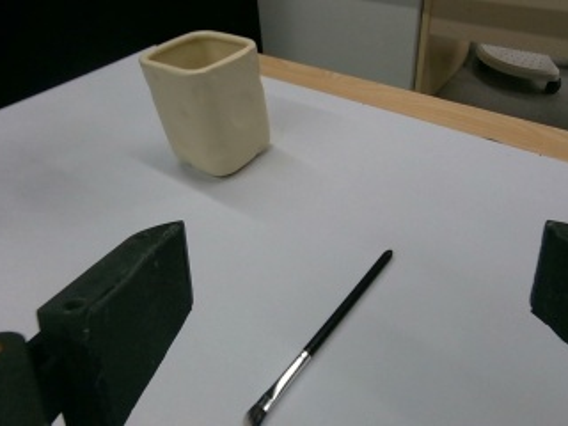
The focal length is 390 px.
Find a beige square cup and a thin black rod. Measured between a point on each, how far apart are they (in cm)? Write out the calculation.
Beige square cup: pixel (215, 135), depth ≈ 33.2 cm
Thin black rod: pixel (370, 277), depth ≈ 27.3 cm
Offset across the image ≈ 16.9 cm
Depth offset = 33.2 − 27.3 = 5.9 cm
Total distance = √(offset across the image² + depth offset²) = √(16.9² + 5.9²) = 17.9 cm
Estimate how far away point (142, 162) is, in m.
0.396
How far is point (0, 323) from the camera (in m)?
0.263
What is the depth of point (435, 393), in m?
0.217
